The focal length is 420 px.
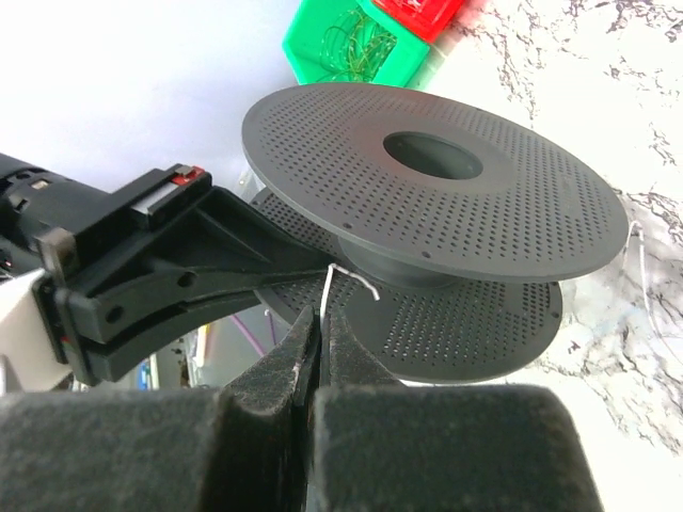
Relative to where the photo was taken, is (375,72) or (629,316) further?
(375,72)

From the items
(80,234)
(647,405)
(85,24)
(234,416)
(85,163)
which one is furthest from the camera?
(85,163)

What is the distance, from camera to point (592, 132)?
0.290 m

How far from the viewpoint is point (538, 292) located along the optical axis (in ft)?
0.791

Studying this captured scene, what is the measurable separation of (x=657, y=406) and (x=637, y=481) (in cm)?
4.9

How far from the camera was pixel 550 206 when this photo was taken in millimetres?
192

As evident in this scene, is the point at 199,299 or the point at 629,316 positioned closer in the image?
the point at 199,299

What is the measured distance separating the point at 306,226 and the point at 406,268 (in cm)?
7.1

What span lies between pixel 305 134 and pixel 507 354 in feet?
0.473

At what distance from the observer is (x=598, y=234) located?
0.180m

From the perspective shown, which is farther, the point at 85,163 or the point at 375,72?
the point at 85,163

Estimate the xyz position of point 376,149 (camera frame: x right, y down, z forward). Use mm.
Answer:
(15, -54, 205)

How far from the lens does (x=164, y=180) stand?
0.206m

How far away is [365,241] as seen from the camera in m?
0.146

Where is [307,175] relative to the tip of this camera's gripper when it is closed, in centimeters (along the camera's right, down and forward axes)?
(-0.9, -5.4, 2.4)

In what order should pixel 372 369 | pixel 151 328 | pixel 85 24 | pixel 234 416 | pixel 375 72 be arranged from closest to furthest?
pixel 234 416 < pixel 372 369 < pixel 151 328 < pixel 375 72 < pixel 85 24

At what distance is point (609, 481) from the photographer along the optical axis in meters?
0.265

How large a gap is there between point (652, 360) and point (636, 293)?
0.134ft

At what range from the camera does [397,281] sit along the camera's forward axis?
0.733 ft

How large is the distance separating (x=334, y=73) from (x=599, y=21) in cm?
30.2

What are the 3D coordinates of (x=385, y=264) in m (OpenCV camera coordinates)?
(0.021, 0.003, 0.219)

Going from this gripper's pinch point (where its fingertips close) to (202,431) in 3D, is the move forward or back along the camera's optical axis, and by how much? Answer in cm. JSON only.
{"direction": "back", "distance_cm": 11.6}

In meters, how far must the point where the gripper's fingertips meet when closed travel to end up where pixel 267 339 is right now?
0.537

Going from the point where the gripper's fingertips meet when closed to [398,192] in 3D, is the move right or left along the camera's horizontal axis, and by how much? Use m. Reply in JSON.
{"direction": "right", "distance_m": 0.028}

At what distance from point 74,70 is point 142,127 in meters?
0.119

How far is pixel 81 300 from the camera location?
15.4 cm

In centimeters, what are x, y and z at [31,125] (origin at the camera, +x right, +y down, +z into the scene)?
(-46.2, -19.7, 60.8)
